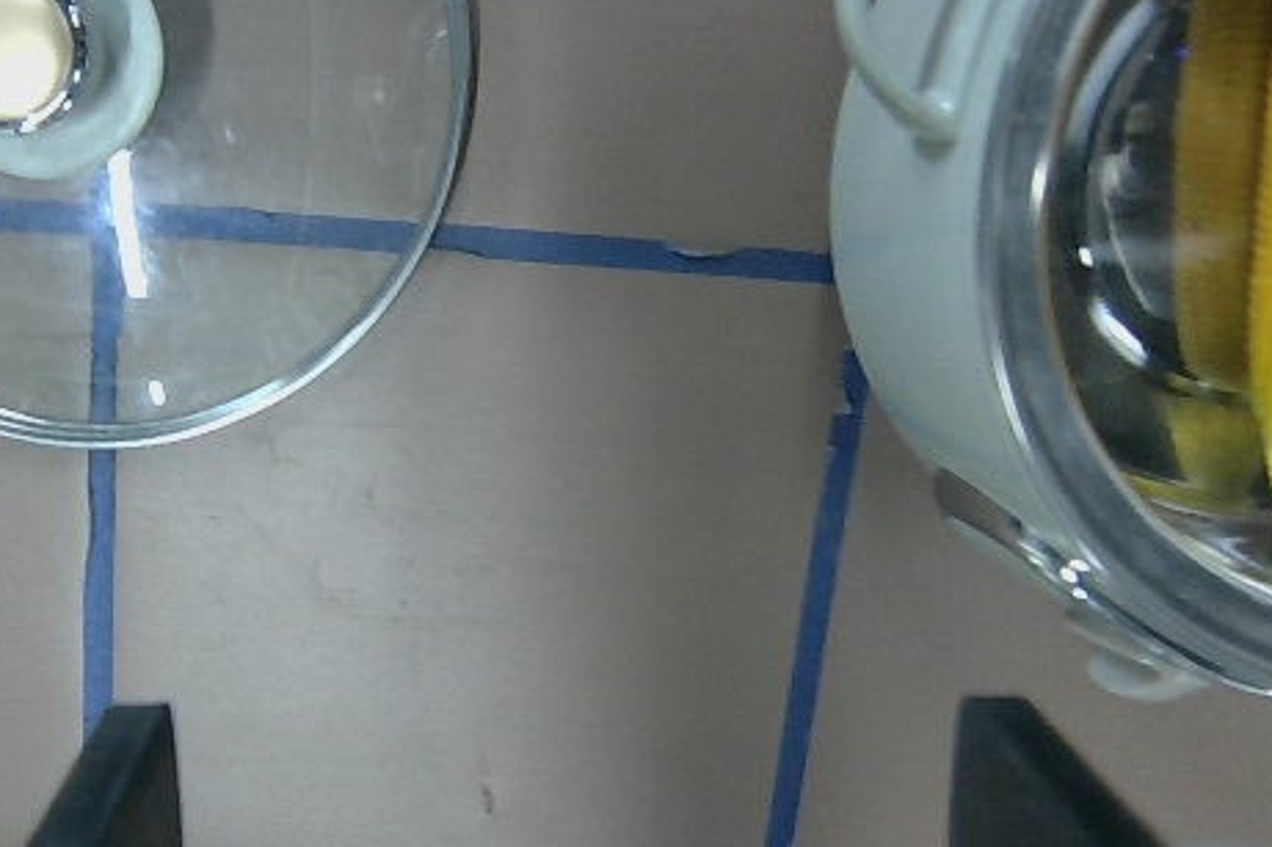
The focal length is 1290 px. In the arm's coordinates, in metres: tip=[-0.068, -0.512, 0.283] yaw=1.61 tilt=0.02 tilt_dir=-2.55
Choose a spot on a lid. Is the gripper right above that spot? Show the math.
Lid: pixel (81, 56)
Where the gripper would land: (533, 394)
Gap right in the picture ≈ -0.117 m
Gap up in the picture ≈ 0.101 m
Picture right, in the arm's axes = (cos(yaw), sin(yaw)) = (cos(1.61), sin(1.61)) = (-0.039, 0.999)
Picture up, in the arm's axes = (-sin(yaw), cos(yaw)) = (-0.999, -0.039)
Move = gap right * picture right + gap up * picture up = -0.117 * (-0.039, 0.999) + 0.101 * (-0.999, -0.039) = (-0.096, -0.121) m
New position = tip + move = (-0.068, -0.512) + (-0.096, -0.121) = (-0.164, -0.633) m
Length of the move = sqrt((-0.096)^2 + (-0.121)^2) = 0.154 m
Lined up (within 0.02 m)? 0.154 >= 0.02, so no
